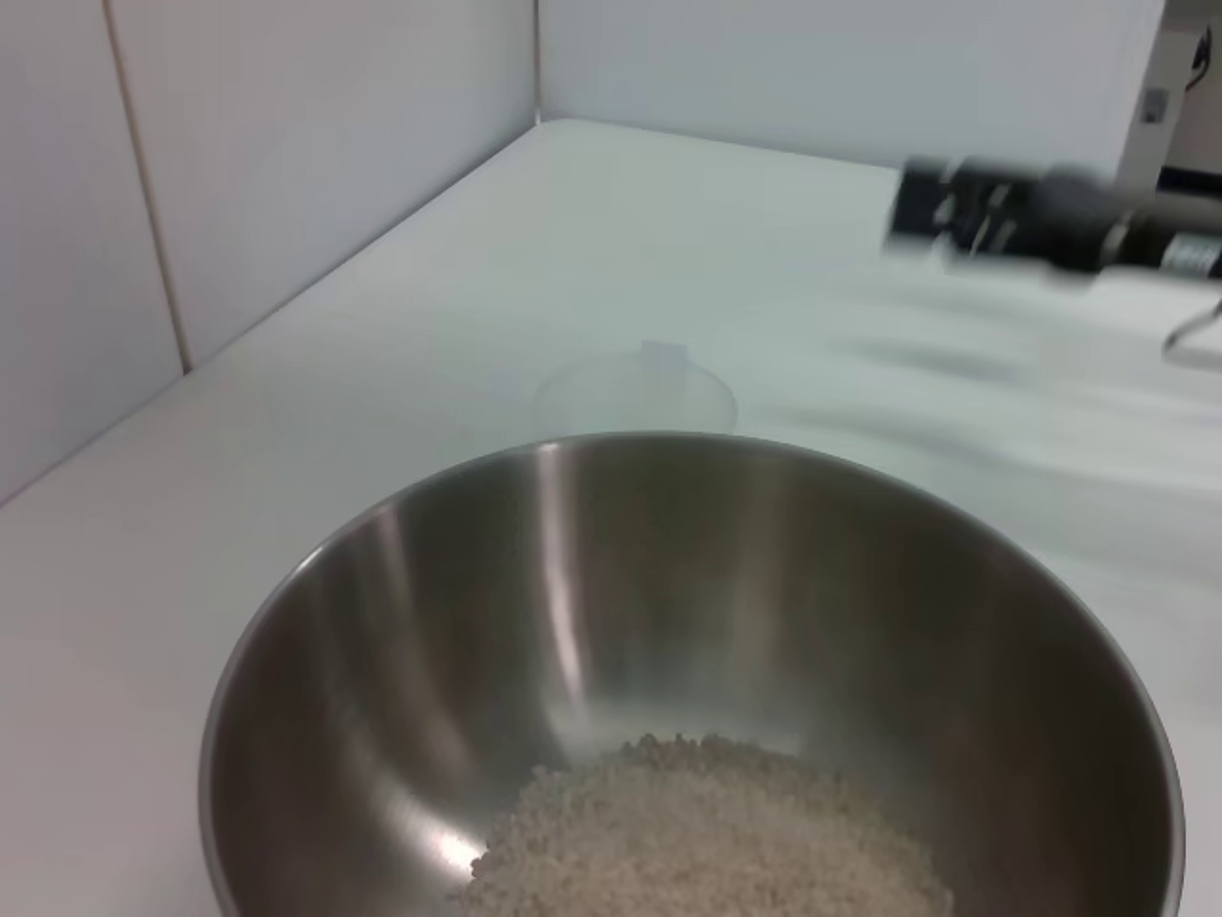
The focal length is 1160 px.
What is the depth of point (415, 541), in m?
0.34
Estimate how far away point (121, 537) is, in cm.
45.7
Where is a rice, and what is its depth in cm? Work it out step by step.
Location: (715, 826)
Endpoints: (493, 826), (890, 826)
Size in the image = 890 − 493 = 397 px
Actual size ≈ 11.7 cm
Depth = focal length × actual size ÷ size in the image = 1160 × 11.7 ÷ 397 = 34.2 cm
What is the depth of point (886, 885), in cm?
33.1
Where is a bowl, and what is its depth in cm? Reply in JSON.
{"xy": [554, 602], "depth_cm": 37.4}
